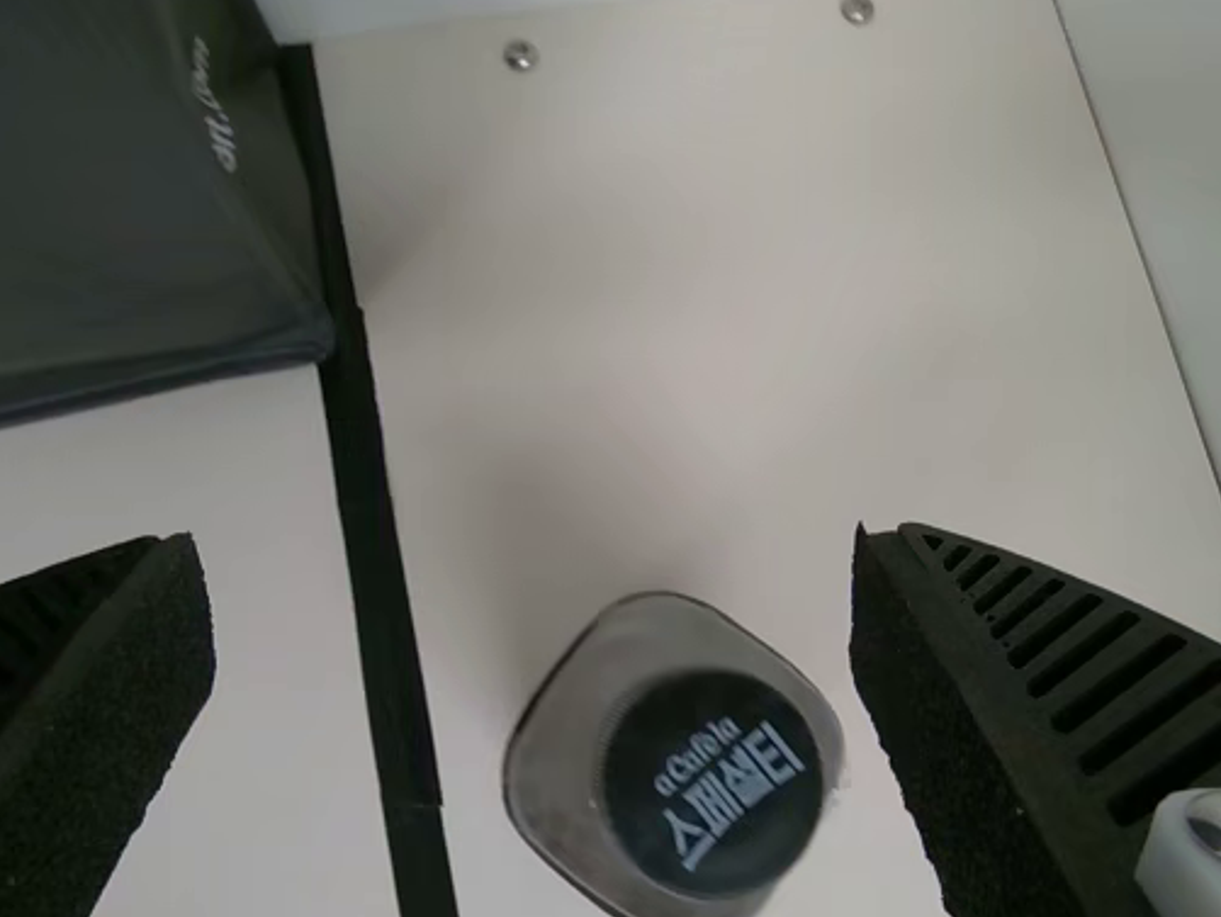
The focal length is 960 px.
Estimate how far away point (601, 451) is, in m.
0.35
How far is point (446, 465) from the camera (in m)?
0.34
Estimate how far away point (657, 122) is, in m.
0.38
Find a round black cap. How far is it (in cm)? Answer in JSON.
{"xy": [713, 786], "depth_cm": 16.4}
